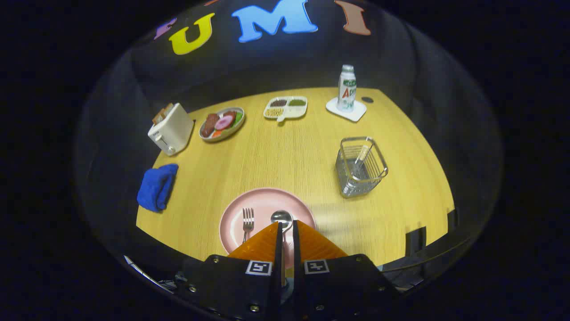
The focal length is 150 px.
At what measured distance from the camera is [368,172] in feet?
0.988

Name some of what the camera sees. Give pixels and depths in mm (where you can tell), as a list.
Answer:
- spoon [282,218]
- toaster [171,129]: 385 mm
- desk [285,156]: 384 mm
- pink plate [267,203]: 300 mm

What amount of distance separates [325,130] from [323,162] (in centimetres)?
14.0

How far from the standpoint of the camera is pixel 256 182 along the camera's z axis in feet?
1.135

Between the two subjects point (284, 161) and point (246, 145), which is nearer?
point (284, 161)

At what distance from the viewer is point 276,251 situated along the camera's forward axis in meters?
0.086

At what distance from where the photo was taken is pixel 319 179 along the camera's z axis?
0.329 metres

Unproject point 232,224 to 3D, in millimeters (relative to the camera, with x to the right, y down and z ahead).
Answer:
(-121, 143, 276)

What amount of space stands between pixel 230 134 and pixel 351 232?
49.1cm

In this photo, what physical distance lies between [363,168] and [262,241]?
0.301 meters

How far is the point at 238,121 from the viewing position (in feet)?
1.593

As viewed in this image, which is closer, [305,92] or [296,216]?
[296,216]

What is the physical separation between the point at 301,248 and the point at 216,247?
27.5cm

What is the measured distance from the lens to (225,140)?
46.1cm

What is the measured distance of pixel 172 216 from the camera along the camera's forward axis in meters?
0.306

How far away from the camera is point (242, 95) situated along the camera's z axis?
682mm

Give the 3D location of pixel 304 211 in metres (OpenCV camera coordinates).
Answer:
(0.032, 0.102, 0.272)

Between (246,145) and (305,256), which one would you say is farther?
(246,145)
